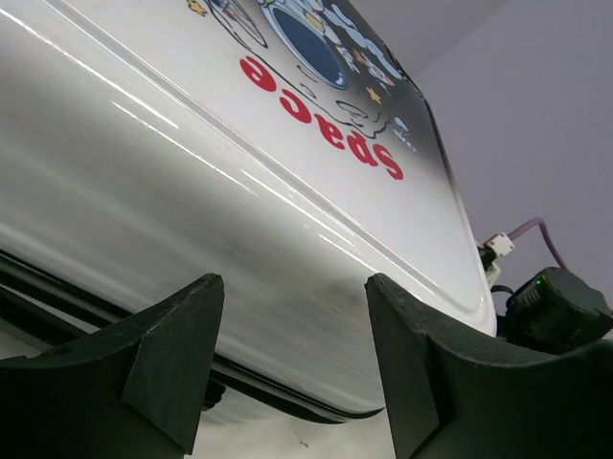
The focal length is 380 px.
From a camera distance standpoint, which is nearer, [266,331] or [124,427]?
[124,427]

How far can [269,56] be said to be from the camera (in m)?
0.197

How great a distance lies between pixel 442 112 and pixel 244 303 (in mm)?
877

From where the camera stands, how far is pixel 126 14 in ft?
0.431

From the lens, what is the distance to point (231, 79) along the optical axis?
15.7 cm

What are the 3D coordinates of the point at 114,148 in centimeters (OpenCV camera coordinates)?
(-6.3, -2.8, 11.9)

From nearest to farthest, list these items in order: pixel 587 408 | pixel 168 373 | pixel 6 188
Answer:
1. pixel 587 408
2. pixel 168 373
3. pixel 6 188

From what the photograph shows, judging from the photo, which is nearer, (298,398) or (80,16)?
(80,16)

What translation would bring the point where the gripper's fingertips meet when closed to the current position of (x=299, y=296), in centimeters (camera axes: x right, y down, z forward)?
(0.2, 1.0, 1.0)

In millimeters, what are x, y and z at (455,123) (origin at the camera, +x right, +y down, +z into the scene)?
(343, -261, 875)

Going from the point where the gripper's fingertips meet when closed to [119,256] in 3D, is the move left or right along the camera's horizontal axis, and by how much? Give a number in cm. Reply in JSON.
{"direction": "left", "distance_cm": 6.7}

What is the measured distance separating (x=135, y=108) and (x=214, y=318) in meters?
0.076

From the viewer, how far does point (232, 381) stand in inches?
7.33

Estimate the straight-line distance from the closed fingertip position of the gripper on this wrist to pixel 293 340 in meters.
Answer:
0.043

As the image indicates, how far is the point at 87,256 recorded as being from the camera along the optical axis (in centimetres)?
14.3

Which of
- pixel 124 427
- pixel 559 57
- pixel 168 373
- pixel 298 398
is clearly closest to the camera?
pixel 124 427

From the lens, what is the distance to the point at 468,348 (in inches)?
2.78

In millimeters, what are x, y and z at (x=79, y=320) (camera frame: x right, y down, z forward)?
(-101, 38, 162)

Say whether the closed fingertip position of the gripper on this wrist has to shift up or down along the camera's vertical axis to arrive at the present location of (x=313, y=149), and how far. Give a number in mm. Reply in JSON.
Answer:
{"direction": "up", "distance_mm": 57}

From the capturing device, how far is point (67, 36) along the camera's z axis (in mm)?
110

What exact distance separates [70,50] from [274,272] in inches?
3.90

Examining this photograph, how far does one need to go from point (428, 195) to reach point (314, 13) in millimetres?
177

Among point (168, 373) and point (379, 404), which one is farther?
point (379, 404)

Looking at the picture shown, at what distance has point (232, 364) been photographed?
18.1cm

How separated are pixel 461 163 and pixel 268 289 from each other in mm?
816

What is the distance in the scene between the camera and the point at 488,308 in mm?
226

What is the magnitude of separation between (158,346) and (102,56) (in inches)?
3.58
